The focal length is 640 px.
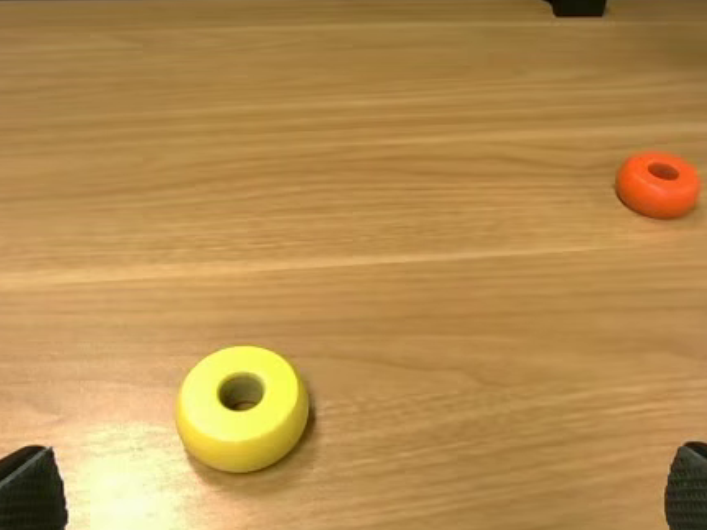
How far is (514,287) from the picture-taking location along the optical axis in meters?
0.306

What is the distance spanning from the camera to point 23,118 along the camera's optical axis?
40.1 centimetres

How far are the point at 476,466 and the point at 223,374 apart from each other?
0.098 m

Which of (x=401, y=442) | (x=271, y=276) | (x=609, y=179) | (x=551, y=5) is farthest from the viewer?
(x=551, y=5)

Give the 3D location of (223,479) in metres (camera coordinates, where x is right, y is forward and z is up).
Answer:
(-0.046, 0.228, -0.076)

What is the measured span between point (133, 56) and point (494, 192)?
0.946ft

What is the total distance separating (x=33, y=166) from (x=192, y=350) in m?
0.174

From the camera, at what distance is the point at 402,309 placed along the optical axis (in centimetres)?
29.2

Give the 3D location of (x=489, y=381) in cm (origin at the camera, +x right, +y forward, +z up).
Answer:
(5.6, 26.4, -4.8)

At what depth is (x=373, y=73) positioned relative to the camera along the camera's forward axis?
0.466m

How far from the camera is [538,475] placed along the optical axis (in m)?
0.233

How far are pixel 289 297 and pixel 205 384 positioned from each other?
73mm

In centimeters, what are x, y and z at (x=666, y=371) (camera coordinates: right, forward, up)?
(13.3, 27.1, -4.5)

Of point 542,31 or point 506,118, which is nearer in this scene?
point 506,118

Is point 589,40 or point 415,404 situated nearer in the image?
point 415,404

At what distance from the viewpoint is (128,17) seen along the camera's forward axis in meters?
0.524

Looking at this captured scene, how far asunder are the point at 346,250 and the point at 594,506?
0.525 feet

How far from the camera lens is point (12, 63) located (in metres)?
0.457

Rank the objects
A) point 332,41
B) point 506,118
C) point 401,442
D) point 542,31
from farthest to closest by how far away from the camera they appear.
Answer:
1. point 542,31
2. point 332,41
3. point 506,118
4. point 401,442

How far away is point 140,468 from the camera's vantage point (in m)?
0.230

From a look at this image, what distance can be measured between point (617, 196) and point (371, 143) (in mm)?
147

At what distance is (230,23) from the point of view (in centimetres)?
52.1
